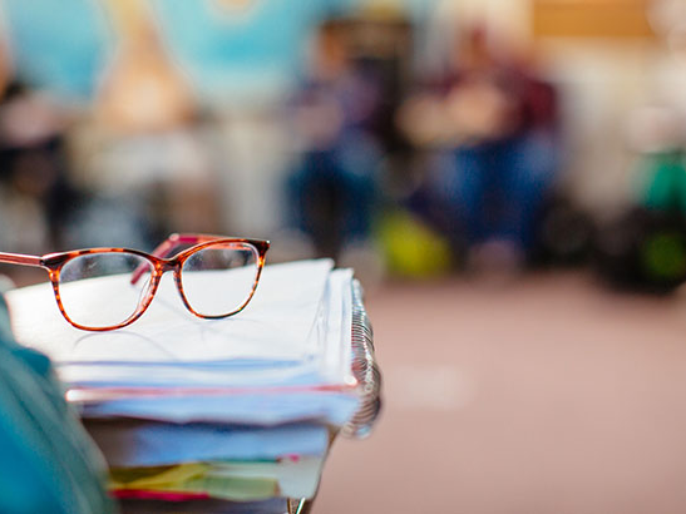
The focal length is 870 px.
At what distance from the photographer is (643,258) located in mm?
3784

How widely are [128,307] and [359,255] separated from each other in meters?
3.83

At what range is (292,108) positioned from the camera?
14.4 ft

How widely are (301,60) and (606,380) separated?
10.2 feet

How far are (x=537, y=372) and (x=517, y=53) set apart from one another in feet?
8.68

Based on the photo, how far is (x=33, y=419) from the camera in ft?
1.13

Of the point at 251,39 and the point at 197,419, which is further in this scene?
the point at 251,39

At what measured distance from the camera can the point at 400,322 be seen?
329 cm

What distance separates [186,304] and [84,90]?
194 inches

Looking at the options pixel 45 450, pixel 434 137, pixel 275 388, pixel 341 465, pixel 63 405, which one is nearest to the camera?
pixel 45 450

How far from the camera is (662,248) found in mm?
3746

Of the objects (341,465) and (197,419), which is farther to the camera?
(341,465)

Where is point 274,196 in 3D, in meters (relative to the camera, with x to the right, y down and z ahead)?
(-0.41, -0.37, 5.23)

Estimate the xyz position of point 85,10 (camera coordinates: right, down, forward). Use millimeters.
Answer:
(-1522, -1461, 5091)

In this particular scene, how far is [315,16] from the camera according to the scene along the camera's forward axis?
16.4 feet

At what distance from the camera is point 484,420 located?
87.1 inches

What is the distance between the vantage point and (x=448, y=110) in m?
4.44

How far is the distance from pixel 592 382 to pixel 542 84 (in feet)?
7.99

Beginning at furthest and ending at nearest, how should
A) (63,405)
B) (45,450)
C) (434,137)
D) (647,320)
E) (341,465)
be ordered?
1. (434,137)
2. (647,320)
3. (341,465)
4. (63,405)
5. (45,450)

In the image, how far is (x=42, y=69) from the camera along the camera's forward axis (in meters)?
5.10

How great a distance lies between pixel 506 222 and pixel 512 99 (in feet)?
2.00

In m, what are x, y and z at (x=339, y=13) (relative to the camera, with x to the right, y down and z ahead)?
(-0.02, -1.38, 4.96)

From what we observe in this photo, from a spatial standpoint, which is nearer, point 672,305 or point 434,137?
point 672,305
